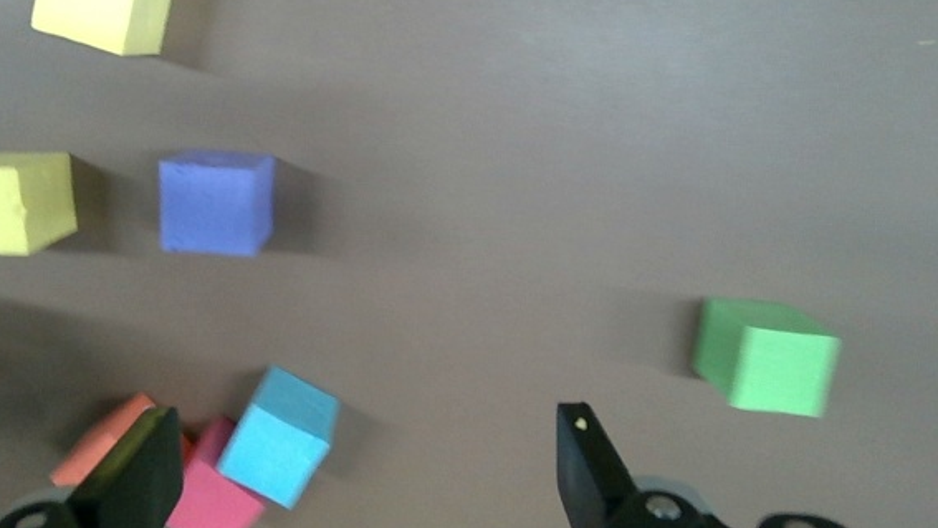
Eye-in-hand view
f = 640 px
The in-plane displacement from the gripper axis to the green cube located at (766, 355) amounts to 252mm to the right and 88mm down.
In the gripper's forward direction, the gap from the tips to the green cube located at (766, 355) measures 253mm.
